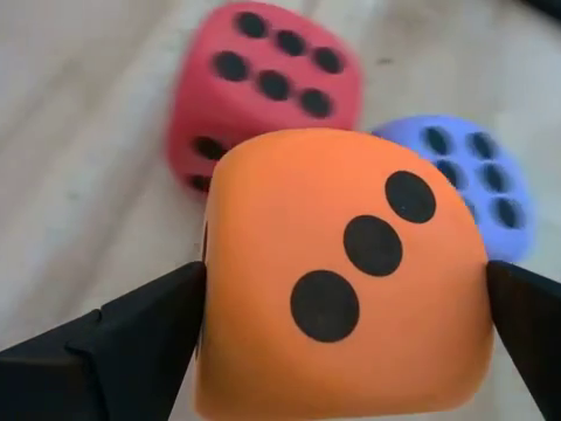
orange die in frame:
Yes.
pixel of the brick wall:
Not visible.
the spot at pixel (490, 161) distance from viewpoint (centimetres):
18.2
